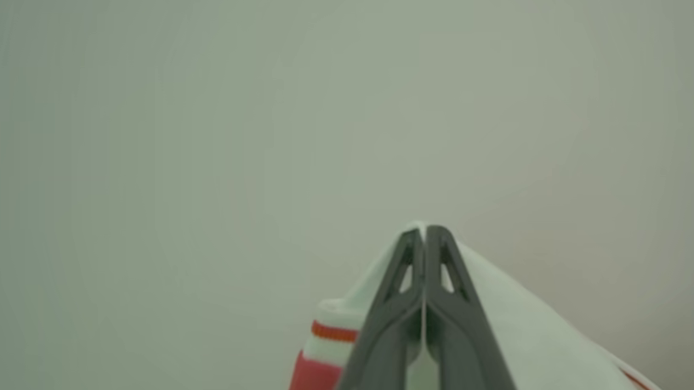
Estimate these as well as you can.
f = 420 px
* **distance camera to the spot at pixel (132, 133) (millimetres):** 247
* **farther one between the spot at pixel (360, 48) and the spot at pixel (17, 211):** spot at pixel (360, 48)
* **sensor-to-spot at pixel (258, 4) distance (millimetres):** 307
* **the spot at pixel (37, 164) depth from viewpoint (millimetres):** 235
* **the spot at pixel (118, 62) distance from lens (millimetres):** 268
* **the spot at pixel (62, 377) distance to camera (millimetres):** 237
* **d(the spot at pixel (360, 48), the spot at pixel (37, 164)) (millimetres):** 202
